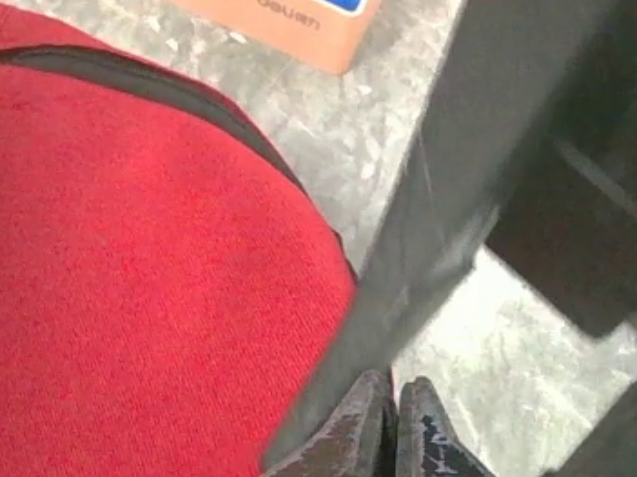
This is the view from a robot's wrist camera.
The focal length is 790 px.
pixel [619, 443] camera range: 0.13 m.
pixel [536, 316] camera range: 0.35 m.
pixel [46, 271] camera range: 0.28 m.
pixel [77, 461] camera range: 0.25 m.
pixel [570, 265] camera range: 0.16 m.
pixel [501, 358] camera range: 0.34 m.
